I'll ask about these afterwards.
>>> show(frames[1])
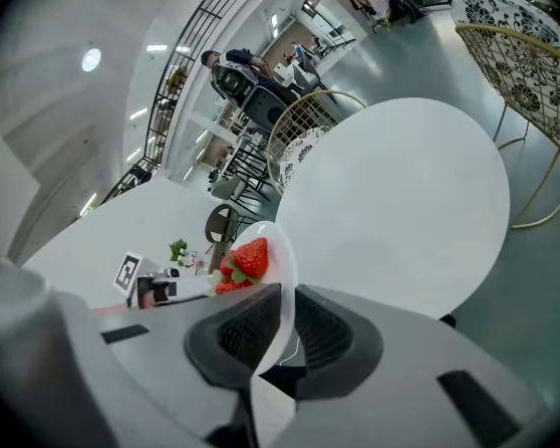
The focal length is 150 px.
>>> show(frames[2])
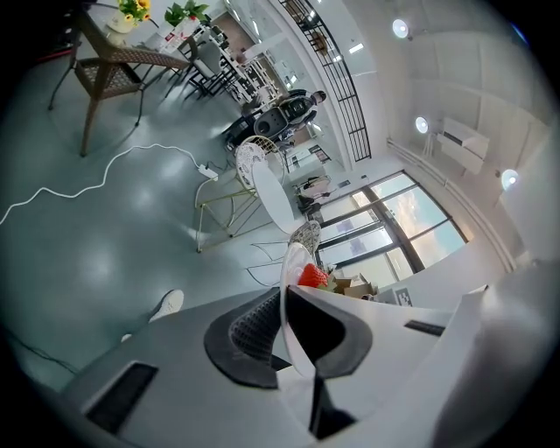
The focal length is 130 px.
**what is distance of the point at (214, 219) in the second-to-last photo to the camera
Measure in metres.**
approx. 2.1 m

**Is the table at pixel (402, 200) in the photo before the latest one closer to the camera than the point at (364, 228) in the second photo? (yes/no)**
yes

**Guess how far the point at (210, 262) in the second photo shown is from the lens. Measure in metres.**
approx. 0.9 m

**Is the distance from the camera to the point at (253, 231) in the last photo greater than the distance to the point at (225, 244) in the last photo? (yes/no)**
yes

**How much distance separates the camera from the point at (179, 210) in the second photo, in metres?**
approx. 0.9 m

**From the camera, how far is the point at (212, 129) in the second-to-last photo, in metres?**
approx. 4.0 m

